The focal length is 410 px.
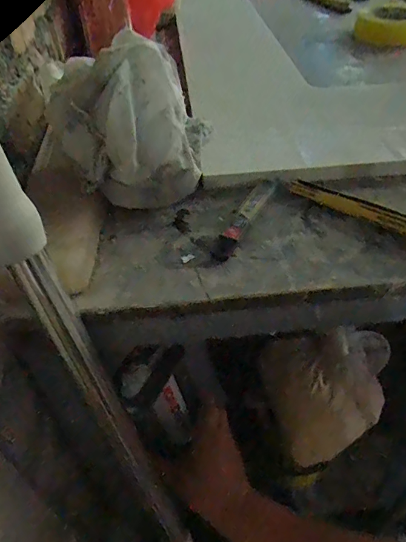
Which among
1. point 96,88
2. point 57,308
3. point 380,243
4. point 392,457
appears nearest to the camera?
point 57,308

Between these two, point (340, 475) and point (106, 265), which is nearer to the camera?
point (106, 265)

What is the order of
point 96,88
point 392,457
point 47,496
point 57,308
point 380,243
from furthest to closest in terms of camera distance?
point 392,457 → point 47,496 → point 380,243 → point 96,88 → point 57,308

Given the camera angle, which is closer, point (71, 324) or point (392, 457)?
point (71, 324)

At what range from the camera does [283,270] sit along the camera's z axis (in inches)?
11.59

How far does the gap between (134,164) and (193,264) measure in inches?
3.42

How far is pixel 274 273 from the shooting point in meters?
0.292

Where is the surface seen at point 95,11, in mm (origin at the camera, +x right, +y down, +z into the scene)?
(-130, -313, 498)

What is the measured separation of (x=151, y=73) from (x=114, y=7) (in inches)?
10.77

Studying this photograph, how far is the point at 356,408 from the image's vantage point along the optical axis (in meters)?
0.546

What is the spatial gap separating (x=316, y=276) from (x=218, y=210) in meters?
0.105

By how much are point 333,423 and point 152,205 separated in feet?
1.342

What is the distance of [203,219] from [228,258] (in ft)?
0.176

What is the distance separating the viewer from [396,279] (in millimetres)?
289

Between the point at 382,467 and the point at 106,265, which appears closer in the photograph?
the point at 106,265

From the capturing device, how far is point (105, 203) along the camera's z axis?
338 millimetres

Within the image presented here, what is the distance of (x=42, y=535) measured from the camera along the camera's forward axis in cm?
34.7

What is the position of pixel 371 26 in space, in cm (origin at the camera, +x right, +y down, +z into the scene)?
(24.4, -35.5, 59.9)

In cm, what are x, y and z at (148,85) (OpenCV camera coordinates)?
(-4.0, -13.7, 30.4)

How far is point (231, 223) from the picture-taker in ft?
1.066

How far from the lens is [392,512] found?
70.4 cm

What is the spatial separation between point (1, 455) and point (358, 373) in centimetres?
43.4

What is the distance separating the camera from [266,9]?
80.7 cm
